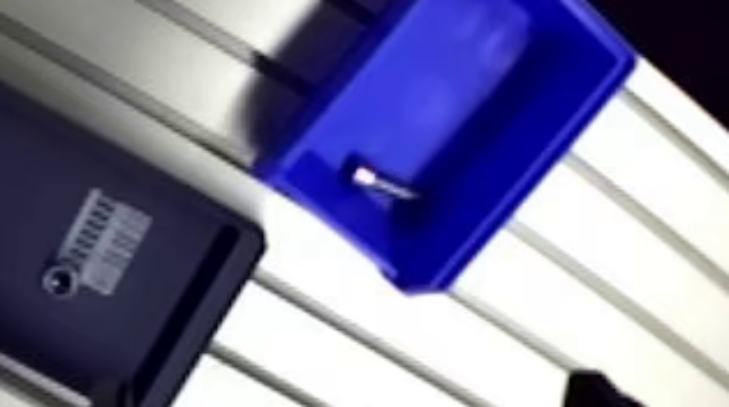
**What's the distance from my viewpoint to the spot at (288, 336), in mm? No need to be exact. Use a full sentence.**
From the lens, the spot at (288, 336) is about 495mm away.

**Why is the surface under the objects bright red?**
It isn't red; it's whitish with dark grooves.

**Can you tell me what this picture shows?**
A blue bin holding a small shiny metallic object sits on a pale surface with dark grooves, next to a dark object with light markings.

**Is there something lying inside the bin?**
Yes, a small shiny object.

